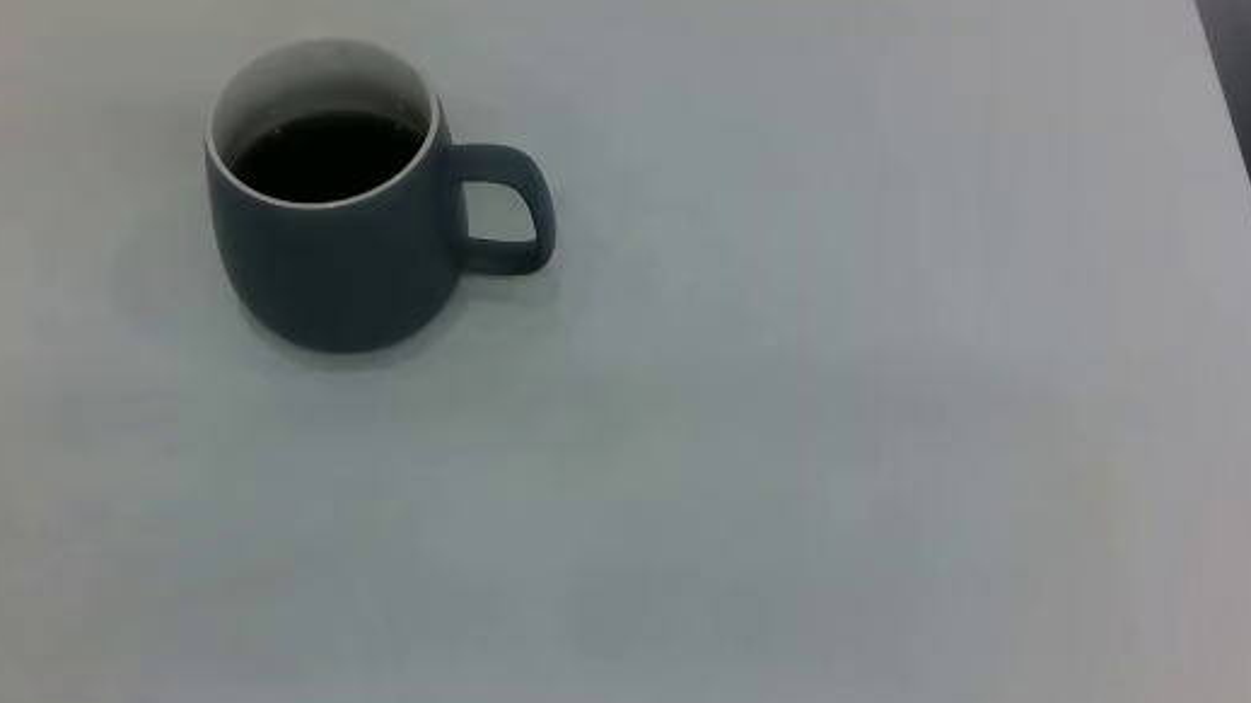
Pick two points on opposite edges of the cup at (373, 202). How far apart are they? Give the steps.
Real span ≈ 11.5 cm
Endpoints: (292, 46), (433, 318)
Apparent span = √((433 − 292)² + (318 − 46)²) = 306 px
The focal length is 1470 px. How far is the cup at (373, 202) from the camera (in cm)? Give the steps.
Distance from the camera = focal length × real span / apparent span = 1470 × 11.5 / 306 = 55.2 cm
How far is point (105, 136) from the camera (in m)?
0.646
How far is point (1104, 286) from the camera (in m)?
0.608
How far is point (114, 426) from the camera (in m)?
0.571
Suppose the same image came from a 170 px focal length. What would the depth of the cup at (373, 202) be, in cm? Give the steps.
Distance from the camera = focal length × real span / apparent span = 170 × 11.5 / 306 = 6.4 cm
